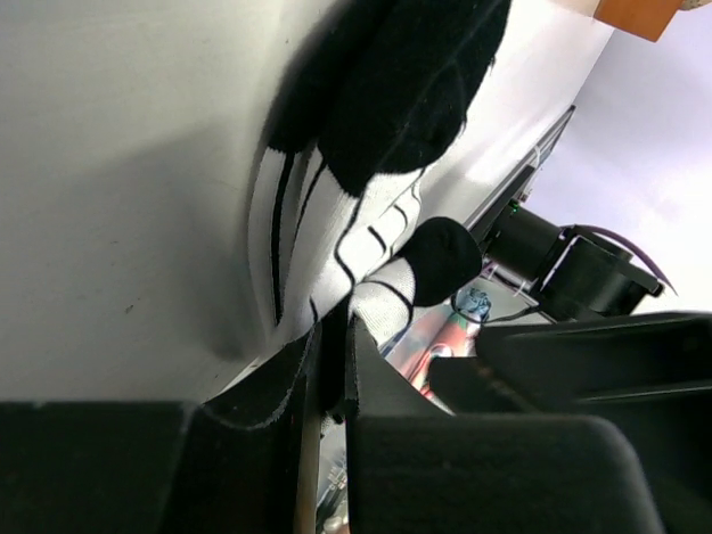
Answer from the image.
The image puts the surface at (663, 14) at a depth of 12 inches.
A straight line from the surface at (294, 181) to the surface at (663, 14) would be 13 inches long.
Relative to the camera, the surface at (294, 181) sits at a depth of 4 inches.
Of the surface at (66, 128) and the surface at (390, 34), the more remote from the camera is the surface at (390, 34).
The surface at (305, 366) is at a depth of 4 inches.
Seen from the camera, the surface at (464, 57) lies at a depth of 3 inches.
